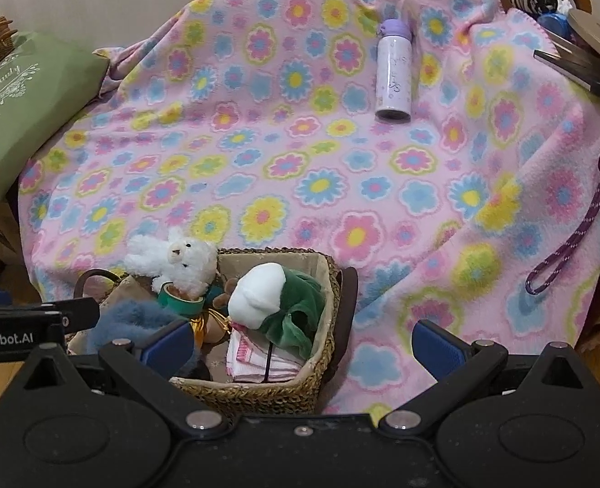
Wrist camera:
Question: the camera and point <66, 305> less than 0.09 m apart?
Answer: no

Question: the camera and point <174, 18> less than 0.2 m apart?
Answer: no

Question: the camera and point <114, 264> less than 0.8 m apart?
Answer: yes

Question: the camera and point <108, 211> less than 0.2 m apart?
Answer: no

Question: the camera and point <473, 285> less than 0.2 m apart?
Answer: no

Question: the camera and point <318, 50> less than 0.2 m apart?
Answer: no

